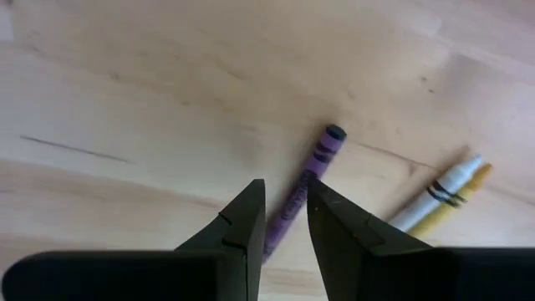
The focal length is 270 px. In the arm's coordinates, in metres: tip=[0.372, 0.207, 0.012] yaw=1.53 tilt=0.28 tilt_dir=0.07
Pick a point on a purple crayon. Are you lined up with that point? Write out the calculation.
Purple crayon: pixel (314, 167)
Where the gripper would land: (289, 176)
Error right in the picture: about 0.010 m
Error up in the picture: about 0.005 m
Picture right, in the arm's axes = (cos(yaw), sin(yaw)) = (cos(1.53), sin(1.53)) = (0.041, 0.999)
Picture up, in the arm's axes = (-sin(yaw), cos(yaw)) = (-0.999, 0.041)
Move = error right * picture right + error up * picture up = 0.010 * (0.041, 0.999) + 0.005 * (-0.999, 0.041) = (-0.005, 0.010) m
New position = tip + move = (0.372, 0.207) + (-0.005, 0.010) = (0.367, 0.217) m
Distance to move = sqrt((-0.005)^2 + 0.010^2) = 0.011 m
Lined up (within 0.02 m)? 0.011 < 0.02, so yes
